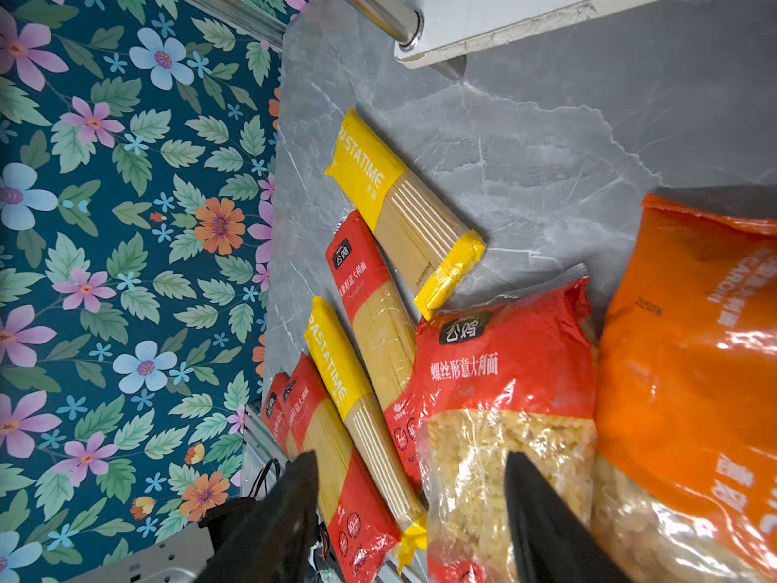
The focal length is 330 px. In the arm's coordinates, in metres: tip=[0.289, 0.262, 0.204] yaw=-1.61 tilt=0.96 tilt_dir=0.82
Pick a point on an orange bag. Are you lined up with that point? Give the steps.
Orange bag: at (724, 418)
Where the gripper would land if lowered straight down: (572, 399)
Gap right in the picture ≈ 0.060 m
Gap up in the picture ≈ 0.001 m
Picture right, in the arm's axes = (cos(yaw), sin(yaw)) = (cos(-1.61), sin(-1.61)) = (-0.039, -0.999)
Picture up, in the arm's axes = (-sin(yaw), cos(yaw)) = (0.999, -0.039)
Move = gap right × picture right + gap up × picture up = 0.060 × (-0.039, -0.999) + 0.001 × (0.999, -0.039) = (-0.001, -0.060) m
Goal = tip + move = (0.289, 0.262) + (-0.001, -0.060) = (0.288, 0.202) m
Distance to move = √((-0.001)² + (-0.060)²) = 0.060 m
Lined up (within 0.02 m)? 0.060 ≥ 0.02, so no
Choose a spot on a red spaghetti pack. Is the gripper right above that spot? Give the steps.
Red spaghetti pack: at (504, 383)
Where the gripper would land if lowered straight down: (572, 399)
Gap right in the picture ≈ -0.041 m
Gap up in the picture ≈ 0.002 m
Picture right, in the arm's axes = (cos(yaw), sin(yaw)) = (cos(-1.61), sin(-1.61)) = (-0.039, -0.999)
Picture up, in the arm's axes = (-sin(yaw), cos(yaw)) = (0.999, -0.039)
Move = gap right × picture right + gap up × picture up = -0.041 × (-0.039, -0.999) + 0.002 × (0.999, -0.039) = (0.004, 0.041) m
Goal = tip + move = (0.289, 0.262) + (0.004, 0.041) = (0.293, 0.303) m
Distance to move = √(0.004² + 0.041²) = 0.041 m
Lined up (within 0.02 m)? 0.041 ≥ 0.02, so no
